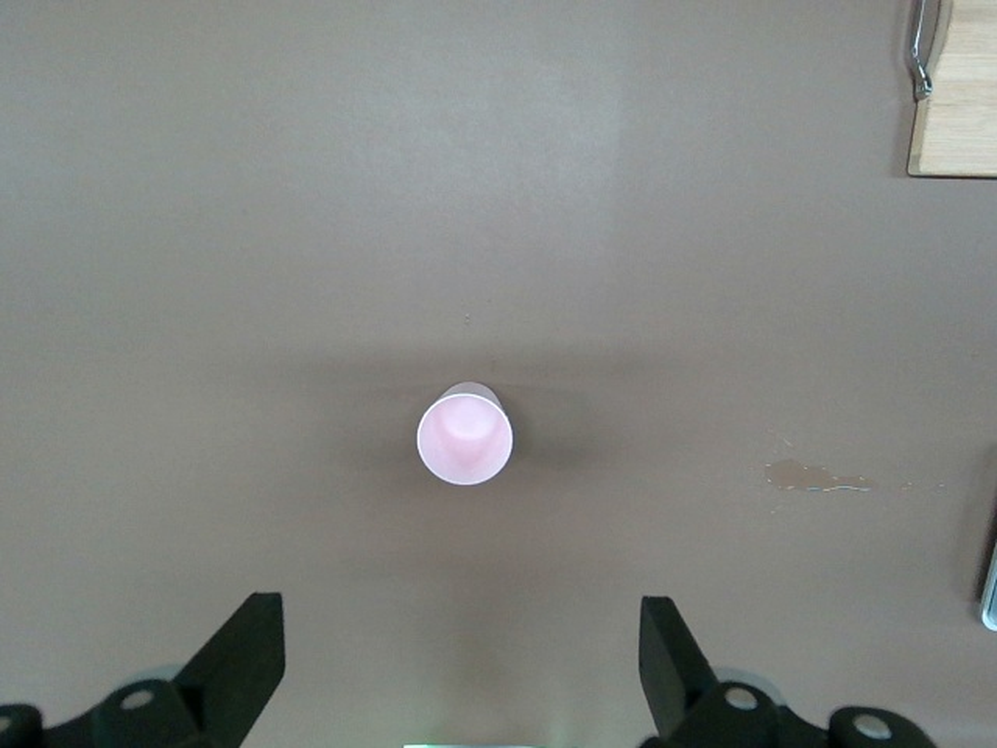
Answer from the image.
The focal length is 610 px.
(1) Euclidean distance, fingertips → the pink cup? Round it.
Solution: Looks like 16 inches.
